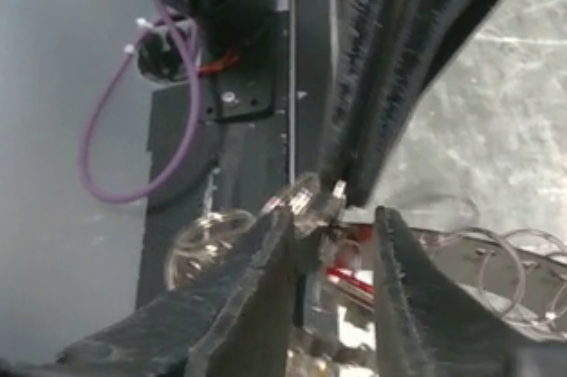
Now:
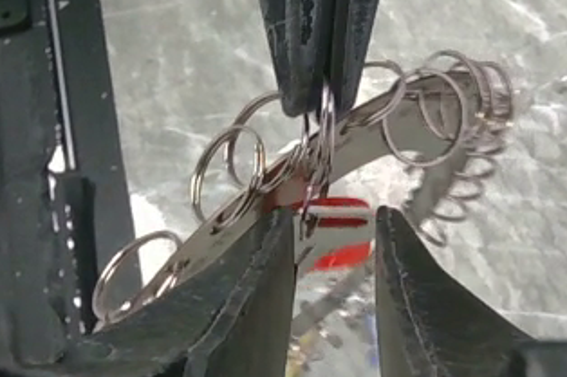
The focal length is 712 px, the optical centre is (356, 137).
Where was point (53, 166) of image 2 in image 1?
hidden
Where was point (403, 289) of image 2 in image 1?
on the gripper
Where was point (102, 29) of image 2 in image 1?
hidden
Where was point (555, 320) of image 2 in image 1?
out of view
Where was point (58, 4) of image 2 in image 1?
[297, 94]
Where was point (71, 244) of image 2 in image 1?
hidden
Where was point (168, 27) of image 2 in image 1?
hidden
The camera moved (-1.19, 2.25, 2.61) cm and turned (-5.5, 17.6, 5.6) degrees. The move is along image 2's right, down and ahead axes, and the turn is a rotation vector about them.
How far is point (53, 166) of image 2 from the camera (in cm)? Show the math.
Same point in image 1: hidden, so can't triangulate
Depth ≈ 47.5 cm
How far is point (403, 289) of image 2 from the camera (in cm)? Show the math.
Same point in image 1: it moves with the camera, so can't triangulate
Depth ≈ 10.0 cm
